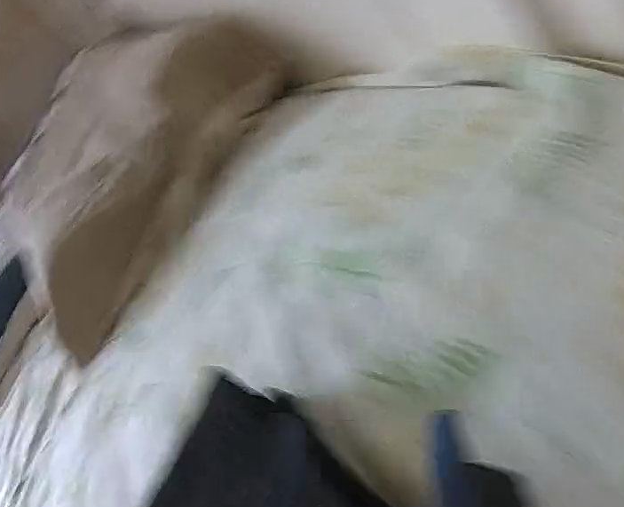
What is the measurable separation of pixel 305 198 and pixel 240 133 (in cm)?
18.0

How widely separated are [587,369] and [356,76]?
12.26 inches

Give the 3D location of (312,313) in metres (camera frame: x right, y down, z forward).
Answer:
(0.000, 0.028, 0.253)

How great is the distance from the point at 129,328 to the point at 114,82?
306 millimetres

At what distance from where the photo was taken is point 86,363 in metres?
0.46

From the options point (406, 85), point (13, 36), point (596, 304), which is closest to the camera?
point (596, 304)

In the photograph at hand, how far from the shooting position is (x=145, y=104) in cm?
48.6

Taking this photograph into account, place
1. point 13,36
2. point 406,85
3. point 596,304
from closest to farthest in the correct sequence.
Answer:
1. point 596,304
2. point 406,85
3. point 13,36

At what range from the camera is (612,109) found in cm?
19.1

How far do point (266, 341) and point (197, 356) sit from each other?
0.07 meters

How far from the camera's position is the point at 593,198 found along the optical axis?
0.574 ft

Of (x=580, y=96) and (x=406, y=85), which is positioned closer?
(x=580, y=96)

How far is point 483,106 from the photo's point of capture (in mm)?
256

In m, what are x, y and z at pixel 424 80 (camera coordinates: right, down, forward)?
(0.067, -0.107, 0.318)

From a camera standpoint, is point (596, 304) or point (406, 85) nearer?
point (596, 304)

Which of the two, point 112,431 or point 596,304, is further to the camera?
point 112,431

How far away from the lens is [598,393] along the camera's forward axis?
13.4 centimetres

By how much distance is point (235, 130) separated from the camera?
1.568 feet

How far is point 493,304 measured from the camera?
0.591 ft

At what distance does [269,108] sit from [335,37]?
0.10 m

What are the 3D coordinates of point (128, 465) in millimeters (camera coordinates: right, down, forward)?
(-113, 125, 299)

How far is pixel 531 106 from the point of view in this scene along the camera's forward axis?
22.9 cm

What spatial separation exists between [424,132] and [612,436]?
0.635ft
